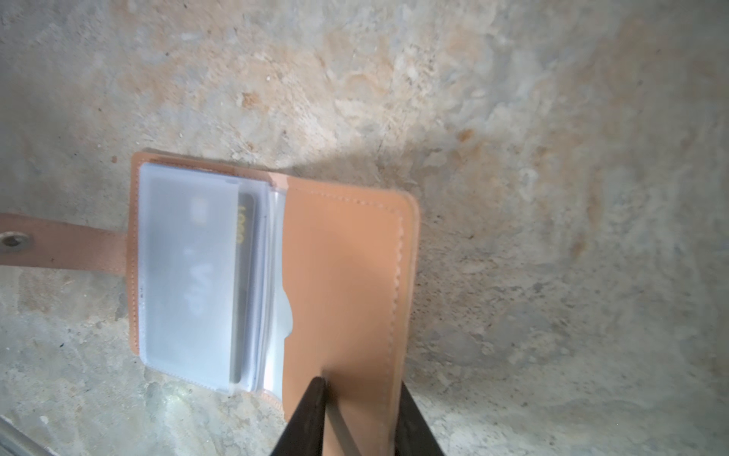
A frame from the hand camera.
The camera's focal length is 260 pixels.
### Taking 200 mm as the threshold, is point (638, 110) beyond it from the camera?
No.

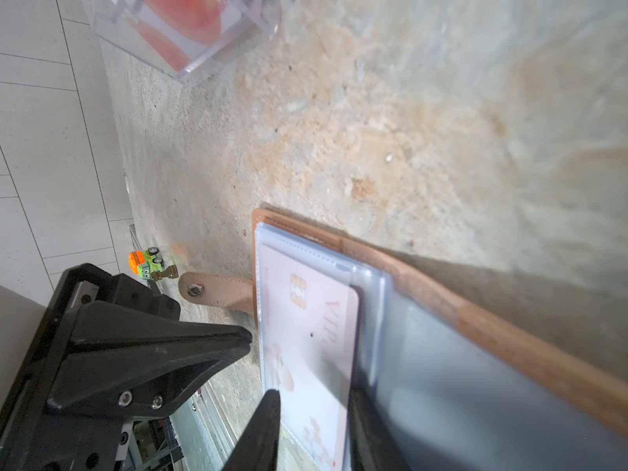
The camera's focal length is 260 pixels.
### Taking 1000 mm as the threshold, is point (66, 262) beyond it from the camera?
No.

